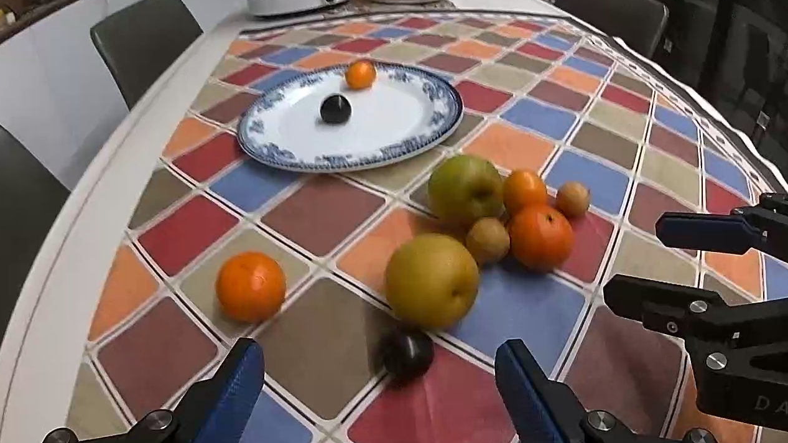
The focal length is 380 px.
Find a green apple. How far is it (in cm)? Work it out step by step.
Position in the image: (465, 190)
Endpoints: (428, 204), (501, 177)
Span in pixels = √((501 - 428)² + (204 - 177)²) = 78 px
Actual span ≈ 4.9 cm
Distance from the camera = focal length · actual span / span in pixels = 380 · 4.9 / 78 = 23.9 cm
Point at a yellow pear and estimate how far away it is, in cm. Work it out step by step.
Position in the image: (432, 281)
Endpoints: (413, 327), (449, 236)
Span in pixels = √((449 - 413)² + (327 - 236)²) = 98 px
Actual span ≈ 4.7 cm
Distance from the camera = focal length · actual span / span in pixels = 380 · 4.7 / 98 = 18.2 cm
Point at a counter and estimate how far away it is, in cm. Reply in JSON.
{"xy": [73, 221], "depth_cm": 29.3}
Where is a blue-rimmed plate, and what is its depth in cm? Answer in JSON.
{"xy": [384, 146], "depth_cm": 30.8}
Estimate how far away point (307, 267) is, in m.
0.23
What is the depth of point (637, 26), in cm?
58.0
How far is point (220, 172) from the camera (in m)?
0.32
